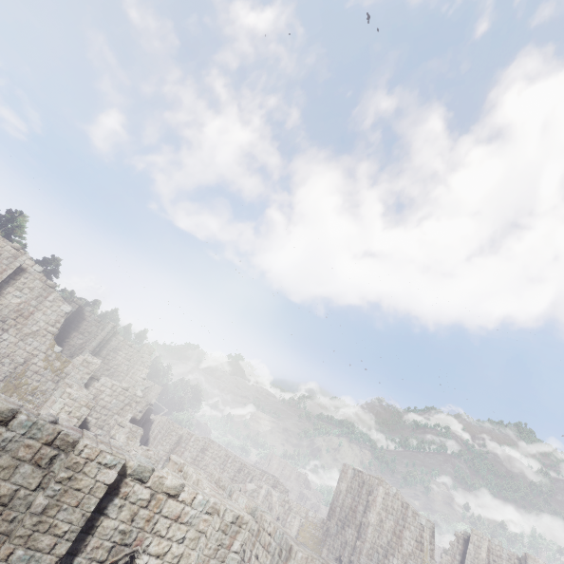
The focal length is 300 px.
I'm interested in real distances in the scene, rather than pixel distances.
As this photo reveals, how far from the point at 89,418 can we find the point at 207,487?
18493 millimetres

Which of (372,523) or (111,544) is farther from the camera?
(372,523)

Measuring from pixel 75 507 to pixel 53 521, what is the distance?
473mm

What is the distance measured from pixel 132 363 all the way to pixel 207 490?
27670 mm

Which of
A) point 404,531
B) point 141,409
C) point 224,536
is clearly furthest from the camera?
point 141,409

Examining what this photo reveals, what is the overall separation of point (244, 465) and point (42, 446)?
99.7 feet

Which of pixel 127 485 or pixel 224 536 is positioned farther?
pixel 224 536

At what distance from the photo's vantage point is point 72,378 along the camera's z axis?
23032 millimetres

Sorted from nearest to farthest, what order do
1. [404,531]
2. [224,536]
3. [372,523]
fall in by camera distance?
1. [224,536]
2. [404,531]
3. [372,523]

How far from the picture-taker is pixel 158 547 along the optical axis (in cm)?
891

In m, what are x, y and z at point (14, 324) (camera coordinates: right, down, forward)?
(-20.31, 3.24, 22.82)

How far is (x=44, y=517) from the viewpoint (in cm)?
735

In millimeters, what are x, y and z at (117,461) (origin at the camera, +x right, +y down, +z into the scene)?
(-4592, 5015, 8387)

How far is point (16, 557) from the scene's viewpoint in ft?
22.9

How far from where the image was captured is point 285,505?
1221 inches

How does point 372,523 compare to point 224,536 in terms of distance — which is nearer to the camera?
point 224,536

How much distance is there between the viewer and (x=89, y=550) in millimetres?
8011

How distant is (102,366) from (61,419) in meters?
20.5

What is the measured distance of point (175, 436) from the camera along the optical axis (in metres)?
30.2

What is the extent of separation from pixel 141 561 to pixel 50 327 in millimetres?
21596

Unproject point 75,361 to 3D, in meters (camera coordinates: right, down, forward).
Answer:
(-16.82, 6.48, 24.49)

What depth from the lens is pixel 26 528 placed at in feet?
23.4

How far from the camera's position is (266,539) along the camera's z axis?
1309 cm
